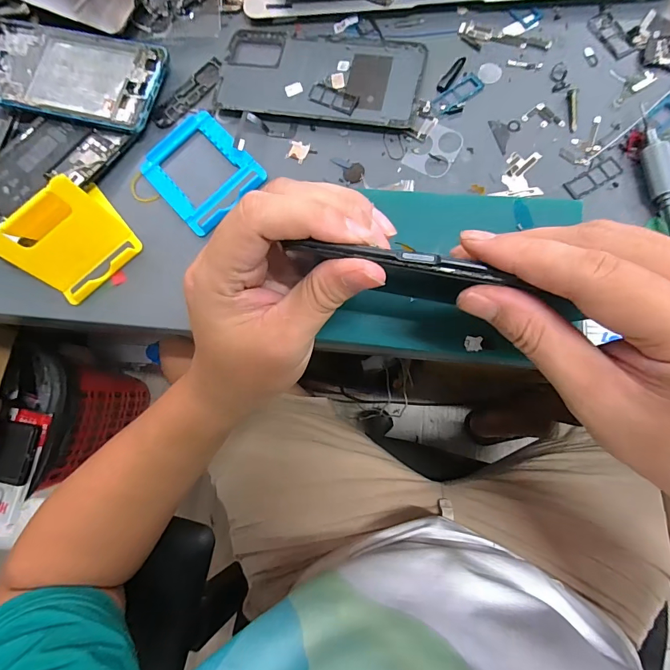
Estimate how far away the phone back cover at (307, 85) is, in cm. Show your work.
Opposite edges: (221, 68), (420, 87)
Real span ≈ 15.3 cm
Span in the image = √((420 - 221)² + (87 - 68)²) = 200 px
Focal length ≈ 390 px
Distance from the camera = focal length × real span / span in the image = 390 × 15.3 / 200 = 29.8 cm
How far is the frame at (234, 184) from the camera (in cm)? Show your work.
Opposite edges: (166, 134), (233, 206)
Real span ≈ 7.6 cm
Span in the image = √((233 - 166)² + (206 - 134)²) = 98 px
Distance from the camera = focal length × real span / span in the image = 390 × 7.6 / 98 = 30.2 cm
